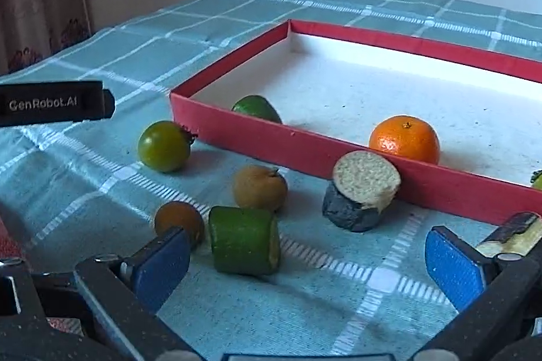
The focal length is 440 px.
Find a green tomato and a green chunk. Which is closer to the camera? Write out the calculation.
Green tomato: at (164, 143), depth ≈ 26.5 cm
Green chunk: at (242, 235), depth ≈ 19.2 cm
Comparison: 19.2 < 26.5
Closer: green chunk
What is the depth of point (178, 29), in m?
0.534
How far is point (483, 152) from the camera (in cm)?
29.4
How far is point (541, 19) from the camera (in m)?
0.607
